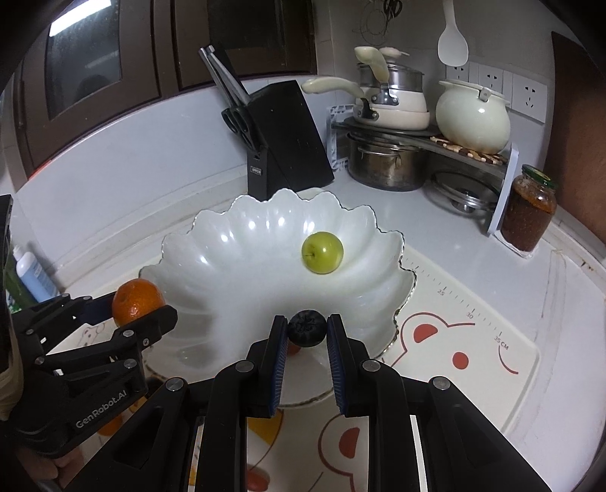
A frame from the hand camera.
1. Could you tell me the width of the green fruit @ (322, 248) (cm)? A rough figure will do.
5 cm
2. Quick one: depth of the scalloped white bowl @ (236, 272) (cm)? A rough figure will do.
30 cm
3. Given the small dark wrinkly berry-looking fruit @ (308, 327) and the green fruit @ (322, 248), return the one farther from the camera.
the green fruit
